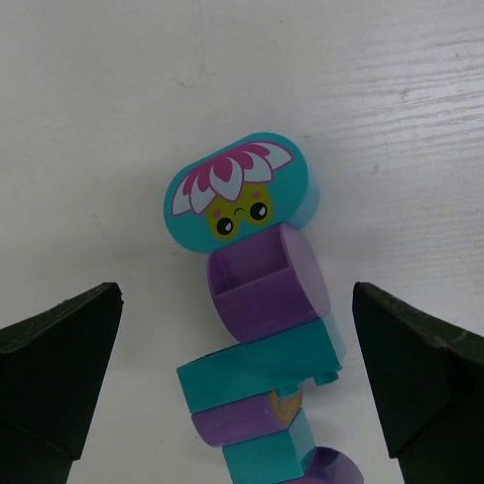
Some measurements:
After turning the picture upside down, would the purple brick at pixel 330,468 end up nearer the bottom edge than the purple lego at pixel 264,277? no
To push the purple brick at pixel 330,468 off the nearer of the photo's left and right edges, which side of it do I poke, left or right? left
